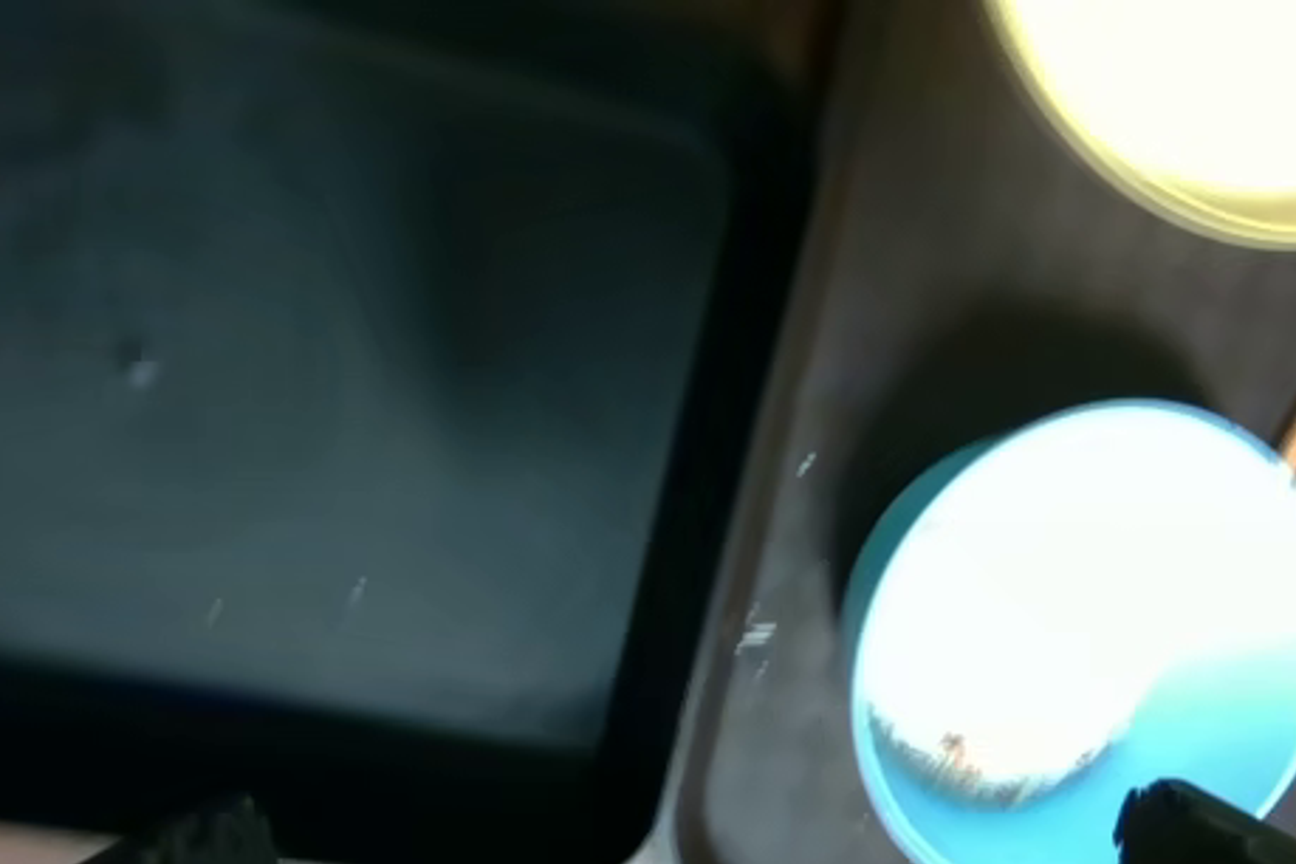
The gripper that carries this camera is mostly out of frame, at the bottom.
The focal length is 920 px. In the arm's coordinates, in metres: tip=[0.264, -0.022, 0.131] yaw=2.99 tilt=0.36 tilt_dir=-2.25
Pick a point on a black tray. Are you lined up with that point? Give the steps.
Black tray: at (283, 297)
Where the gripper would land: (582, 565)
Offset right in the image ~ -0.068 m
Offset up in the image ~ 0.065 m
Image right, in the arm's axes = (cos(yaw), sin(yaw)) = (cos(2.99), sin(2.99)) = (-0.989, 0.151)
Image up, in the arm's axes = (-sin(yaw), cos(yaw)) = (-0.151, -0.989)
Move = offset right * image right + offset up * image up = -0.068 * (-0.989, 0.151) + 0.065 * (-0.151, -0.989) = (0.057, -0.075) m
New position = tip + move = (0.264, -0.022) + (0.057, -0.075) = (0.321, -0.097) m
Distance to move = sqrt(0.057**2 + (-0.075)**2) = 0.094 m
Lined up (within 0.02 m)? 0.094 >= 0.02, so no
